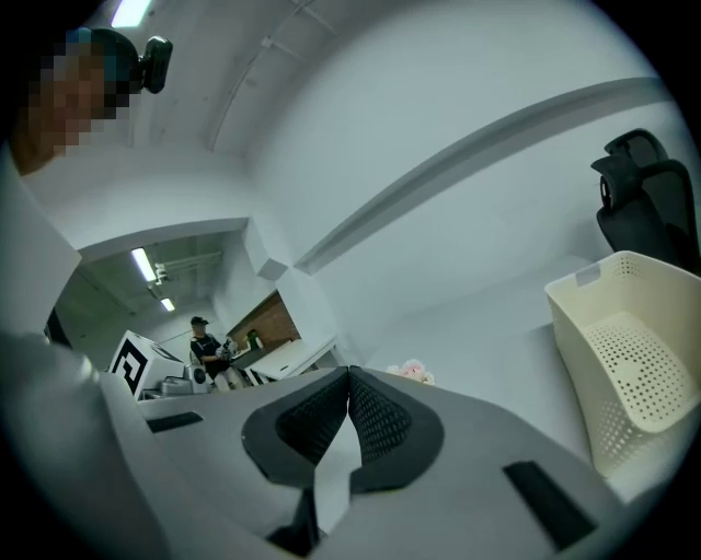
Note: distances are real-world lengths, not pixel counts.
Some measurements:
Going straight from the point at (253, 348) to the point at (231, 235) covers 2.17 metres.
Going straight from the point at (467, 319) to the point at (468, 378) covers 0.34 metres.
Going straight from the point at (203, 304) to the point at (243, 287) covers 3.32 metres.
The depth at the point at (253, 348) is 2.91 metres.
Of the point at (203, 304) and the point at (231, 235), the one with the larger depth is the point at (203, 304).
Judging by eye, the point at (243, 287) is 2.50 metres from the camera.
